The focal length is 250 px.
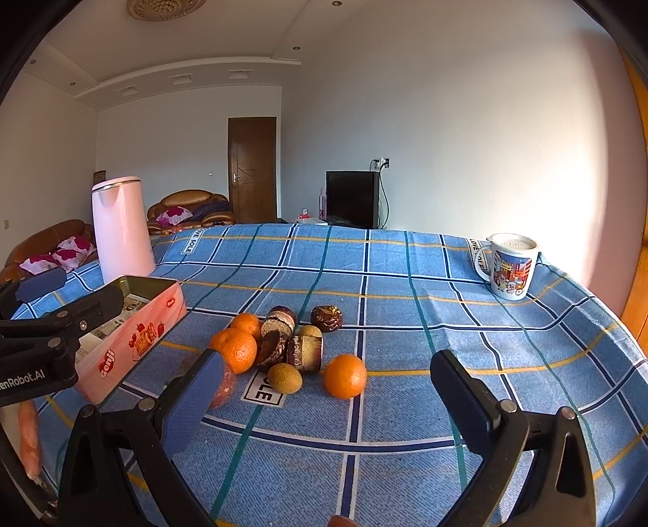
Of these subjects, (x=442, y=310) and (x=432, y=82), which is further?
(x=432, y=82)

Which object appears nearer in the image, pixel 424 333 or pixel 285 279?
pixel 424 333

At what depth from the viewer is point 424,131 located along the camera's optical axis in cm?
126.6

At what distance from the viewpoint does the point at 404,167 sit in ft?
4.971

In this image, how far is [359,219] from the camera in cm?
183.6

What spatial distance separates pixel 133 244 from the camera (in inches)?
15.46

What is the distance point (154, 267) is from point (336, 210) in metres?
1.840

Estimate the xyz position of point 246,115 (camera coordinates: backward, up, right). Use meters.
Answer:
(-3.540, 2.897, -1.431)

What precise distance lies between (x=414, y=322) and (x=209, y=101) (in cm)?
472.9

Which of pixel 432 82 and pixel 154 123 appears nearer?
pixel 432 82

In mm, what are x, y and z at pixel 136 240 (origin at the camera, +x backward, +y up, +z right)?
(-398, 80, -392)

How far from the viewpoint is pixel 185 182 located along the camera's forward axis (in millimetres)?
3505

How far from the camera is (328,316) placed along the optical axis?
0.281 meters

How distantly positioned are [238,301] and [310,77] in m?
3.452

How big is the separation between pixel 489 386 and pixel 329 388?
0.157 m

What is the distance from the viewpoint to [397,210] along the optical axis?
1682 millimetres

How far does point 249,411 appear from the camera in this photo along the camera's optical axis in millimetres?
176

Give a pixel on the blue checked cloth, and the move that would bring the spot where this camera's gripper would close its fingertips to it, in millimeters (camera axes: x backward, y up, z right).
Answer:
(445, 304), offset (-205, -1, 172)
